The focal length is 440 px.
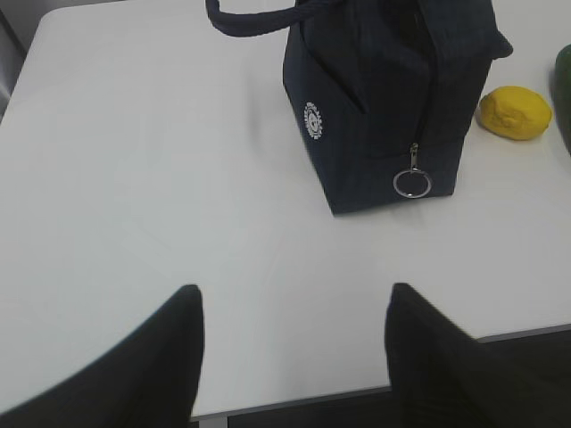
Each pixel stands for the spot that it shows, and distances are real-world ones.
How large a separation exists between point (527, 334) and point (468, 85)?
20.2cm

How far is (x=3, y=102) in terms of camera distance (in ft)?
1.788

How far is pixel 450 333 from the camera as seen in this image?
0.293 ft

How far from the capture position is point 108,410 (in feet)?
0.216

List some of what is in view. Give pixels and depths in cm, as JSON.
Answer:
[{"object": "bag", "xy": [384, 98], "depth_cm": 31.5}]

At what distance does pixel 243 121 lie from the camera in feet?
1.648

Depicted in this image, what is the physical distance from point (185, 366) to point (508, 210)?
1.303 feet

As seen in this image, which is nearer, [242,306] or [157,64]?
[242,306]

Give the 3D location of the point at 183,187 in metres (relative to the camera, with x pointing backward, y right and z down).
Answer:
(-0.449, -0.104, -0.012)

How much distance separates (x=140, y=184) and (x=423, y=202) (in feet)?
0.935

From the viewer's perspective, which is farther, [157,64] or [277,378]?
[157,64]

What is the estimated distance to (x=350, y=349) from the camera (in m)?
0.348

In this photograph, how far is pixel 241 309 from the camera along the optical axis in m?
0.370

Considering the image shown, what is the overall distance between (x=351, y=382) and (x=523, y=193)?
25.4cm

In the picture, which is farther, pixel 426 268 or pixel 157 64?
pixel 157 64

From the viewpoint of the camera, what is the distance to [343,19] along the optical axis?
31.5 cm

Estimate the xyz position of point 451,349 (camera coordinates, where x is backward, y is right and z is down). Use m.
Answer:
(-0.083, 0.031, 0.028)

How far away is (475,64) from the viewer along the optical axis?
0.315 metres
